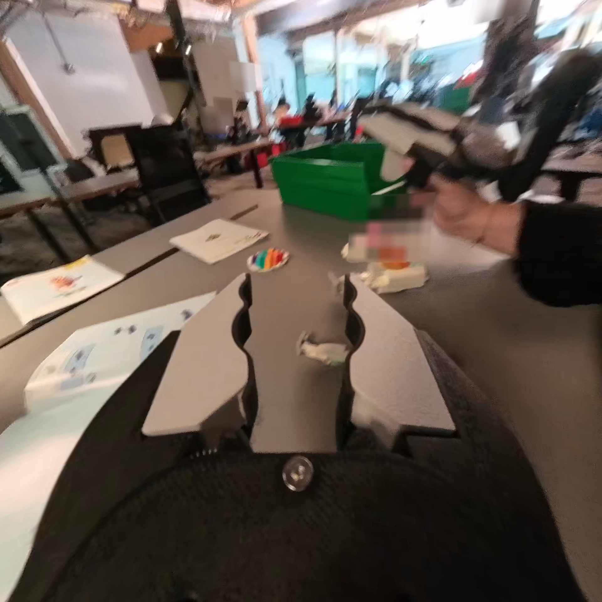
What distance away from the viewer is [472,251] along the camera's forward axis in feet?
1.141

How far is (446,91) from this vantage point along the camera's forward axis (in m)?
3.035

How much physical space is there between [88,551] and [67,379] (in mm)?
265

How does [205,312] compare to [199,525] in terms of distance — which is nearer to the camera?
[199,525]

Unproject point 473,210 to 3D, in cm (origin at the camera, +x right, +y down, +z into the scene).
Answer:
(19.6, -10.3, 28.7)

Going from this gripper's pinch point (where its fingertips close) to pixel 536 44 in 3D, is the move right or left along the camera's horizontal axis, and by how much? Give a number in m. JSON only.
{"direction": "right", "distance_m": 0.257}

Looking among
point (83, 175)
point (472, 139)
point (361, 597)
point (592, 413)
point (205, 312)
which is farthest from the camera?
point (83, 175)

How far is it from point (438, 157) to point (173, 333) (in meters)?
0.292

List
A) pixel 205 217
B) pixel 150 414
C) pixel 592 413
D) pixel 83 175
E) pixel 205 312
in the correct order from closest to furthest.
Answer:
1. pixel 150 414
2. pixel 205 312
3. pixel 592 413
4. pixel 205 217
5. pixel 83 175

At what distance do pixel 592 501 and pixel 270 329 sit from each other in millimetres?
247

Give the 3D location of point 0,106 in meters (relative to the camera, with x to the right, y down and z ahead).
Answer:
(-4.540, -2.941, 3.812)

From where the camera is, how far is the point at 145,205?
192.9cm

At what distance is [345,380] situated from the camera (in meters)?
0.075

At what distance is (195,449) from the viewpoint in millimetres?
60

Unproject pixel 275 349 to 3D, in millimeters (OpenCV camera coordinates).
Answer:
(-25, 48, 250)

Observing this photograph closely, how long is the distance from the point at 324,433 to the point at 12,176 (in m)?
7.473

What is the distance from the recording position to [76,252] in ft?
9.116

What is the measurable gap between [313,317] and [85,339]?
25.3cm

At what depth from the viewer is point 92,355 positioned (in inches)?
9.79

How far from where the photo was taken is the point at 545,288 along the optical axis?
0.850ft

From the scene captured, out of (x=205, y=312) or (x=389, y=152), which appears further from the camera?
(x=389, y=152)

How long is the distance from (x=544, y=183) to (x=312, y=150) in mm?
629

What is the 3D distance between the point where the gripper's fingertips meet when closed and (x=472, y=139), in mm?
256

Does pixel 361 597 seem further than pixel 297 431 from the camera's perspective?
No

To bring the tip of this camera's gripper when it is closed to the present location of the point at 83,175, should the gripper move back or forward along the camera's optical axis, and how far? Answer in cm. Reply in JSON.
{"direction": "forward", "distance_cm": 366.3}

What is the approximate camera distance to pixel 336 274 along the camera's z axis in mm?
344

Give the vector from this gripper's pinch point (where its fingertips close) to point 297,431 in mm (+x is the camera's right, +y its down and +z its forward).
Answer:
(-3, 111, 32)
